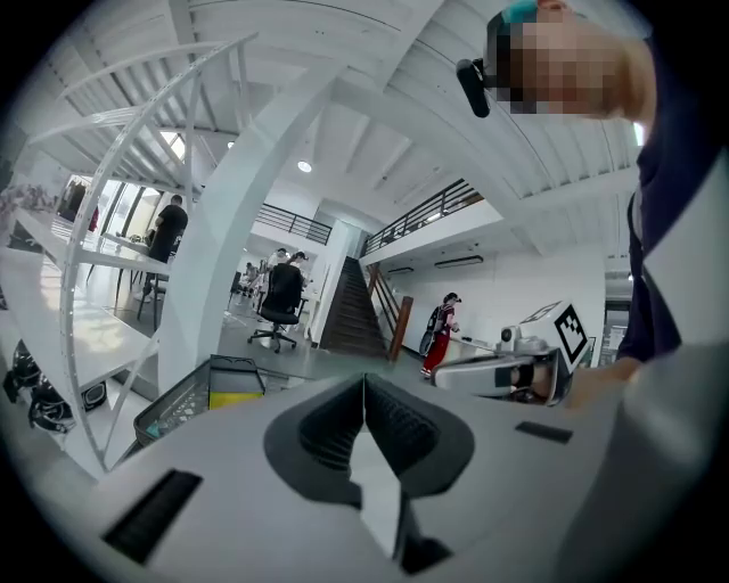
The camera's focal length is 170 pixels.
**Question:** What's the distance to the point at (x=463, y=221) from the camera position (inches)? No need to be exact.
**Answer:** 94 inches

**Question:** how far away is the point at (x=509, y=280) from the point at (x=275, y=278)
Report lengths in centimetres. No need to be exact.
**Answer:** 393 centimetres

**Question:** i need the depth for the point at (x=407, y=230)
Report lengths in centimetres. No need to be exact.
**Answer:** 430 centimetres

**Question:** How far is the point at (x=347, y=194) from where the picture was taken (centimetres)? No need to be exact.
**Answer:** 628 centimetres

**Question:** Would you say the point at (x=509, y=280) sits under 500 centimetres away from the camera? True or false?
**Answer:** true

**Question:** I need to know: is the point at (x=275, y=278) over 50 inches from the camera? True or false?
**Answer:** true

